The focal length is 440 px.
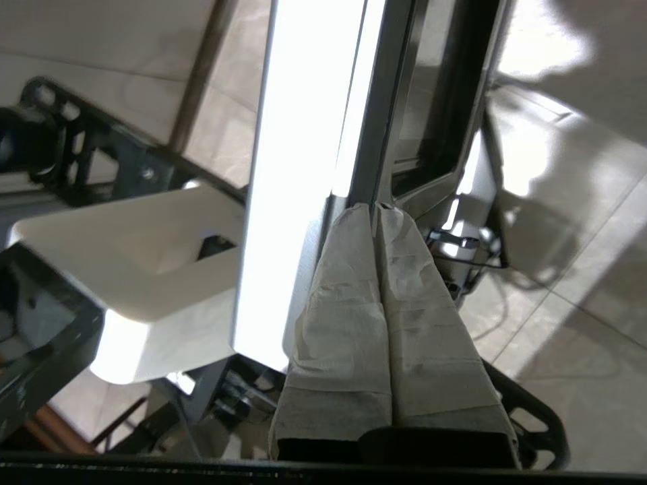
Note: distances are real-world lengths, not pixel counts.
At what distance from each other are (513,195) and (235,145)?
856mm

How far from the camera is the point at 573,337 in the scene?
1.06 meters

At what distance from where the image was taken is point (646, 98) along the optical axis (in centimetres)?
30.7

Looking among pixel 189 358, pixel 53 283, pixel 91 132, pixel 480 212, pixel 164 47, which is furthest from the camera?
pixel 164 47

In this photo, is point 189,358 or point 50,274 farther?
point 189,358

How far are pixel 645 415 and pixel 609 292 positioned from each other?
32.1 centimetres

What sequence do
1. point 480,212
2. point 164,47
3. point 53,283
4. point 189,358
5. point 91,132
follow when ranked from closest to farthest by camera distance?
point 53,283 → point 189,358 → point 91,132 → point 480,212 → point 164,47

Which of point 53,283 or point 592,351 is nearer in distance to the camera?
point 53,283

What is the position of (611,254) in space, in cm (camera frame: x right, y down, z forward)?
(66.3, 2.7, 97.9)

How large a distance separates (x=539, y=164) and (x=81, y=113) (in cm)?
93.0

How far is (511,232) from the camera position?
1069mm

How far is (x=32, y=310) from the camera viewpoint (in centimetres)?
29.6

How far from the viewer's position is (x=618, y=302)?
996 mm

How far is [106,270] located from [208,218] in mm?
152

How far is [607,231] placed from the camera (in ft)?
3.19

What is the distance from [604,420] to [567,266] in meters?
0.41

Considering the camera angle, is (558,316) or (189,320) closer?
(189,320)

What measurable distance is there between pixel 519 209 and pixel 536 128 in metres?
0.19

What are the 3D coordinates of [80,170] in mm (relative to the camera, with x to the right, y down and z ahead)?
(-323, -96, 580)

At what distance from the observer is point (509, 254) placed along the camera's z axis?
1084mm

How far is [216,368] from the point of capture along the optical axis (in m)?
0.52

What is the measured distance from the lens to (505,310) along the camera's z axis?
112.3cm

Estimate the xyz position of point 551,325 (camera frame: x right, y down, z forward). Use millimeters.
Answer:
(574, 210, 1076)
